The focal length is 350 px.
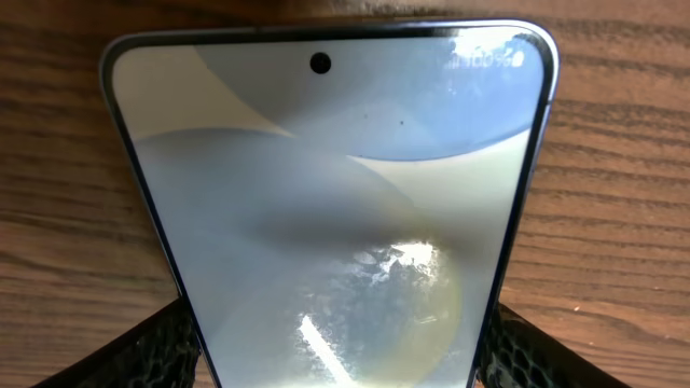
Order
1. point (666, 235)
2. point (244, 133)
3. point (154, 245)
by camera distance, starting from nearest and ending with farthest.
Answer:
point (244, 133), point (154, 245), point (666, 235)

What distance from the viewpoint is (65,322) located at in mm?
96

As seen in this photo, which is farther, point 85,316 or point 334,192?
point 85,316

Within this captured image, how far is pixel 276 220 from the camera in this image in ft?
0.241

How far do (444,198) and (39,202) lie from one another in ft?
0.288

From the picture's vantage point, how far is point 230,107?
0.062 meters

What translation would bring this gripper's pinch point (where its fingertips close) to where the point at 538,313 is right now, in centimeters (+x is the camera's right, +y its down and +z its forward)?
(6.9, 0.8, 2.6)

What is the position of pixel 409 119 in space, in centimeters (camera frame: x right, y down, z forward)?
(1.1, -1.3, 6.2)

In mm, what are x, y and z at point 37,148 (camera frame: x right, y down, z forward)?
(-63, -10, 70)

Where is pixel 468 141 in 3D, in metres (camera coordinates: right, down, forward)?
(0.023, -0.010, 0.065)

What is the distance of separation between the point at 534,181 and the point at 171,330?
9.6 cm

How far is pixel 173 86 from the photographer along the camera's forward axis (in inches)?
2.37

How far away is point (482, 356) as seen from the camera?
0.094 meters

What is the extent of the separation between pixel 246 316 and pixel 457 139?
0.065 m

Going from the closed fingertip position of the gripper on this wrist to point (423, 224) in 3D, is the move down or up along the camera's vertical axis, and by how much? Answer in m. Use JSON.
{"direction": "up", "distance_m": 0.027}

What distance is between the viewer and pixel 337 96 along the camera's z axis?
0.198 ft

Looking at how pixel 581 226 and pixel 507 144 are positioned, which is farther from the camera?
pixel 581 226

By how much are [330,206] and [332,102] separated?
21 mm

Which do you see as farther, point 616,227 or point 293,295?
point 616,227

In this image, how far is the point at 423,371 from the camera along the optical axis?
3.76 inches

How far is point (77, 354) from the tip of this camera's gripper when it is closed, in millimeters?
80

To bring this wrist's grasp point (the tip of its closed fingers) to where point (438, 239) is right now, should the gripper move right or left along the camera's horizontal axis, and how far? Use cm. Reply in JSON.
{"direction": "right", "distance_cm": 2.1}

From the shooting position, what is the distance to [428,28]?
0.056 metres

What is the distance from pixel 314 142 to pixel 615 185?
8.7cm

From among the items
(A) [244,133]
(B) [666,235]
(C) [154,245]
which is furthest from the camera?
(B) [666,235]

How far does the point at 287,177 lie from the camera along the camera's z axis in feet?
0.225

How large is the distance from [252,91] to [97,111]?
0.034 meters
